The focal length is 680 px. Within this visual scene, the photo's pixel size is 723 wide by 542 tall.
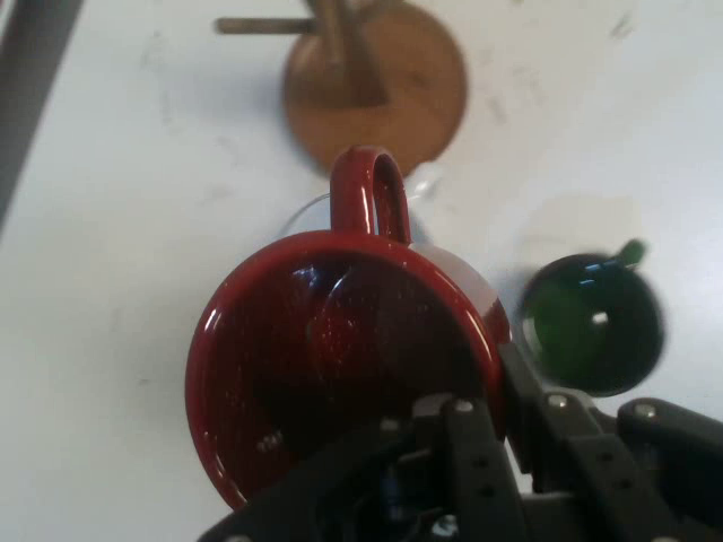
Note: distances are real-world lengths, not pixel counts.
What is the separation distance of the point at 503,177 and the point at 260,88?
0.693 ft

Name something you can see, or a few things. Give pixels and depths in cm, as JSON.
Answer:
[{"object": "red mug", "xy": [340, 361], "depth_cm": 24.1}, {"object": "green mug", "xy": [593, 322], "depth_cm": 48.6}]

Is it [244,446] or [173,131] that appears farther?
[173,131]

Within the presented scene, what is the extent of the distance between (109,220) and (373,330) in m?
0.407

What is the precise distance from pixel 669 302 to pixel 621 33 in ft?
0.675

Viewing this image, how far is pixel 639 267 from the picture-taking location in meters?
0.502

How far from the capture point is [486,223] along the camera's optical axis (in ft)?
1.721

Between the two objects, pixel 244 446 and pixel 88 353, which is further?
pixel 88 353

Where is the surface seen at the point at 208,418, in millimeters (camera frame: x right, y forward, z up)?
(-44, 198, -43)

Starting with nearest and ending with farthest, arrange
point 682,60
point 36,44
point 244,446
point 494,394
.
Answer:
1. point 494,394
2. point 244,446
3. point 682,60
4. point 36,44

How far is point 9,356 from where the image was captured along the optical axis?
1.909ft

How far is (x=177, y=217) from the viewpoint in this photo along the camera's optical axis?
56.7 centimetres

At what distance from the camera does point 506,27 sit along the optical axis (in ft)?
1.766

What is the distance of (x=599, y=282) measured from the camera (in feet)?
1.594

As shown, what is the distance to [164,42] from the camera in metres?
0.583

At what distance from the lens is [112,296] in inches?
22.46

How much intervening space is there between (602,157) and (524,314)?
13.5cm

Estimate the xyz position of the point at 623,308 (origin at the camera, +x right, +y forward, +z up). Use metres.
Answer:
(0.182, 0.480, -0.027)
